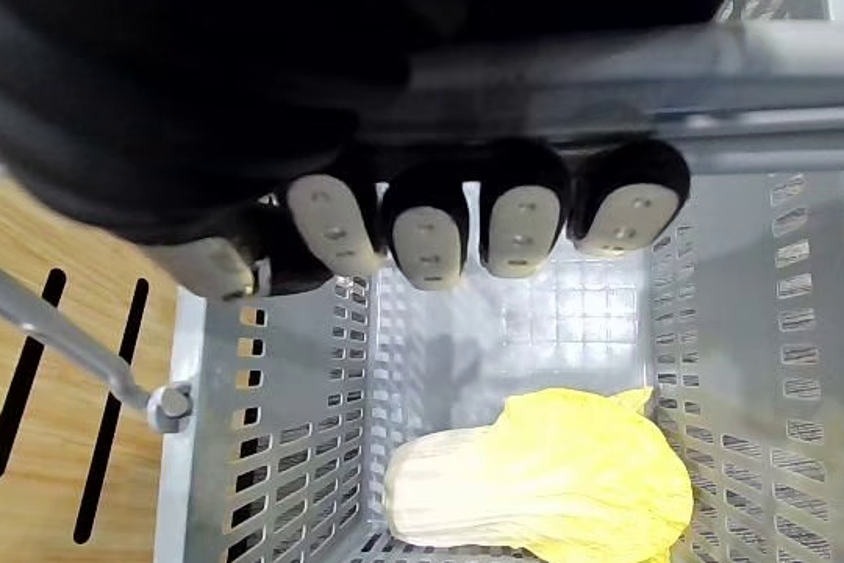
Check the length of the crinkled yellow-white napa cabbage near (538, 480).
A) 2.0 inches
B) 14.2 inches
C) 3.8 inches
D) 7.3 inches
D) 7.3 inches
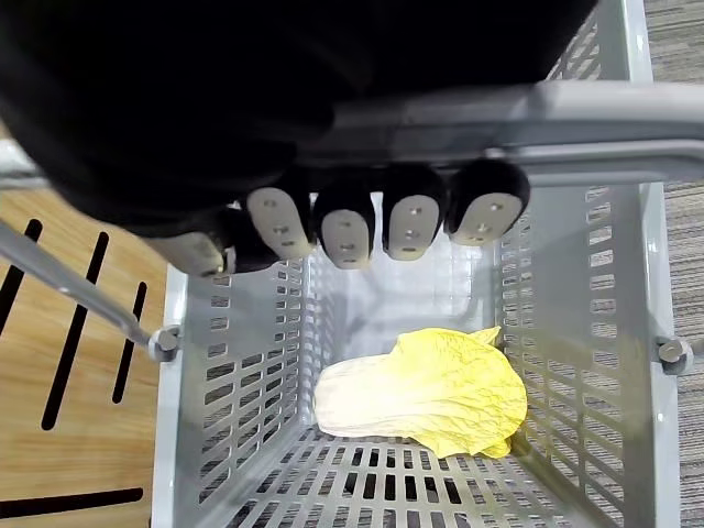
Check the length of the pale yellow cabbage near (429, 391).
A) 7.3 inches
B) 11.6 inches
A) 7.3 inches
